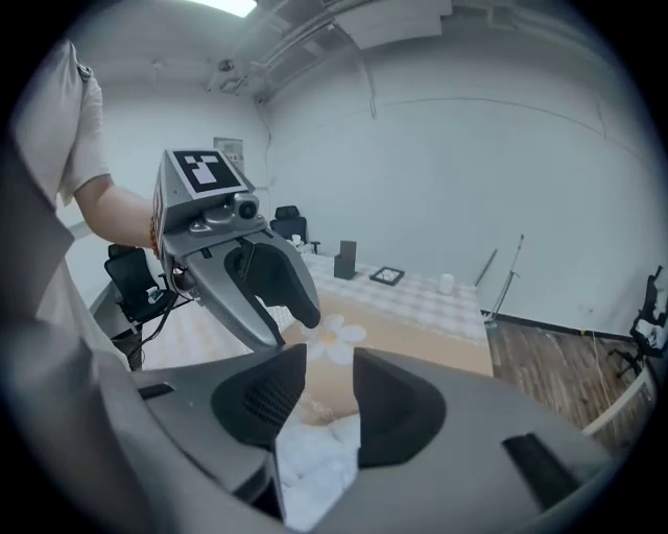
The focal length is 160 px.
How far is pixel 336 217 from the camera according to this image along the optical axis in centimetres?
184.7

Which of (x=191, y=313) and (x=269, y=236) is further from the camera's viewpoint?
(x=191, y=313)

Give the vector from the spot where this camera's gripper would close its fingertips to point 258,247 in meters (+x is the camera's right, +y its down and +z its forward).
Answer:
(-0.070, -0.072, 0.047)

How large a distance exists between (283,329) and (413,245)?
1.48 meters

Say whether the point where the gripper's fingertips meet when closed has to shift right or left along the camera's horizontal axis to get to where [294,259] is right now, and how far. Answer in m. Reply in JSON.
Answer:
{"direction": "left", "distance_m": 0.034}

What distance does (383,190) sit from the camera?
1452mm

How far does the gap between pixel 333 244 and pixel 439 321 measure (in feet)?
5.56

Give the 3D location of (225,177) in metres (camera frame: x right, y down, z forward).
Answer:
(-0.110, -0.091, 0.132)

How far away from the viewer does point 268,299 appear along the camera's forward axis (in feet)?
0.61

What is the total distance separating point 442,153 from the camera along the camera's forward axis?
3.368 ft

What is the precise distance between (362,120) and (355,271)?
163.7cm

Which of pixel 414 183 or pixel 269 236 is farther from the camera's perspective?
pixel 414 183

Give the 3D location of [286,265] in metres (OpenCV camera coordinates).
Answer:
(-0.048, 0.000, 0.160)

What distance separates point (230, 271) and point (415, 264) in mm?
1694

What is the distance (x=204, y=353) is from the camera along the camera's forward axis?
307 millimetres

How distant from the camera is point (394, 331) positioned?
1.268 feet

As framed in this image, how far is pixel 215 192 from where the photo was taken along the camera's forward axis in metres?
0.12

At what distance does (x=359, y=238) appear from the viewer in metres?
1.78

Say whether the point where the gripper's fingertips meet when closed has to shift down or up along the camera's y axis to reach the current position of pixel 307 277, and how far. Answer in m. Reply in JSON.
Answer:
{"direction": "up", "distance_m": 0.040}

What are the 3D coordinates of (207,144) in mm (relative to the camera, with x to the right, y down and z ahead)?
(-1602, -1553, 1385)

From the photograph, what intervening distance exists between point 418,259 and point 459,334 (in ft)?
4.24

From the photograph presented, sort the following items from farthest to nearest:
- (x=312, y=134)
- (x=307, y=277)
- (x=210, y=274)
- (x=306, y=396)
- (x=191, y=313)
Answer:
1. (x=312, y=134)
2. (x=191, y=313)
3. (x=306, y=396)
4. (x=307, y=277)
5. (x=210, y=274)

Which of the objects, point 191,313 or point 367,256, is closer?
point 191,313

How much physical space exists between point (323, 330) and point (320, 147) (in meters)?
2.01

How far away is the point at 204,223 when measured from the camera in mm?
116

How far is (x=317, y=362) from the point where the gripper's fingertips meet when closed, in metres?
0.26

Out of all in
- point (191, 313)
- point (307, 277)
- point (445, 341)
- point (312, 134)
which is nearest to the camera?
point (307, 277)
